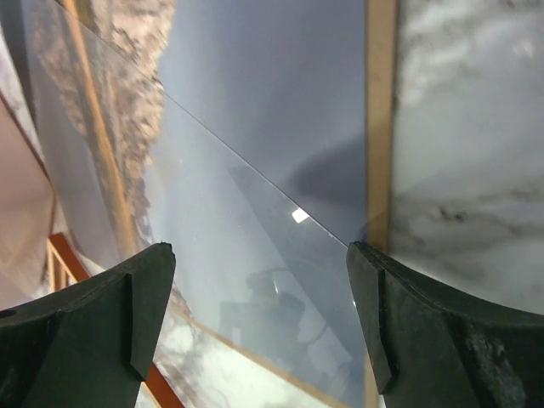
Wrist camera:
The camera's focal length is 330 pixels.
<question>Tell me how far into the scene point (147, 65) sits, measured from the camera. A rough figure will do.</question>
<answer>21 centimeters.</answer>
<question>Tell me how far into the scene point (279, 64) sits, measured from the camera. A rough figure will do.</question>
<answer>15 centimeters.</answer>
<question>Tell me how far into the scene point (306, 257) sits, measured from the camera. A rough figure will do.</question>
<answer>18 centimeters.</answer>
<question>Tell me how far into the scene point (128, 213) sits, measured from the camera. A rough figure will do.</question>
<answer>29 centimeters.</answer>
<question>Tell me how far into the scene point (450, 176) sits, measured from the camera. A rough figure will do.</question>
<answer>12 centimeters.</answer>
<question>Tell me how far into the scene point (345, 317) sits, measured from the camera. A rough figure will do.</question>
<answer>18 centimeters.</answer>
